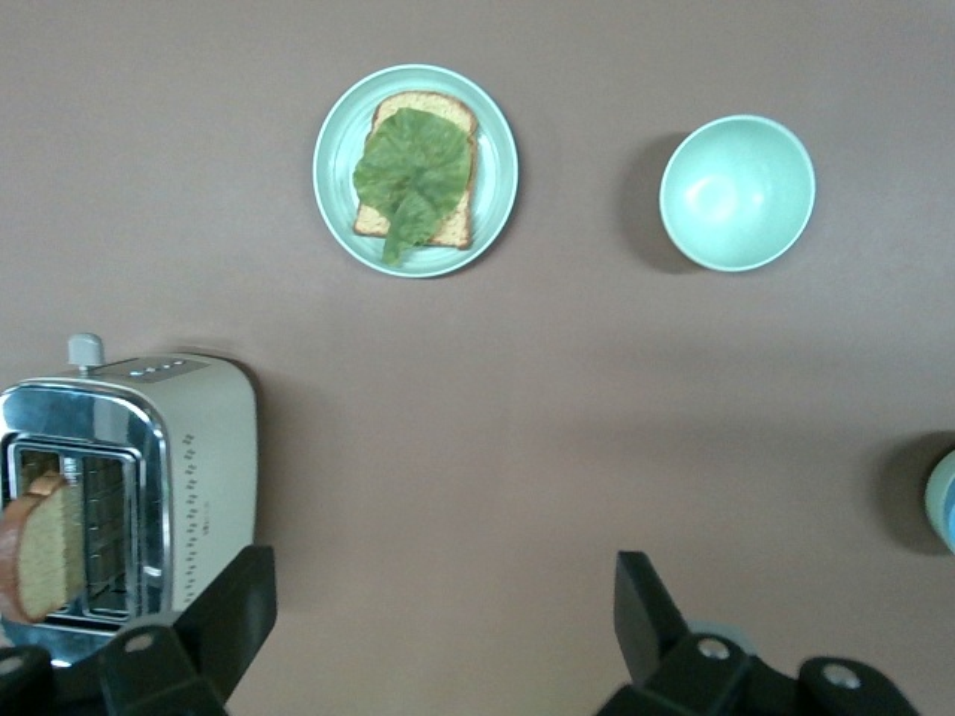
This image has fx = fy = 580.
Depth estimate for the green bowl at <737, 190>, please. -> ~21.7 inches
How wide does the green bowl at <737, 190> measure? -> ~5.3 inches
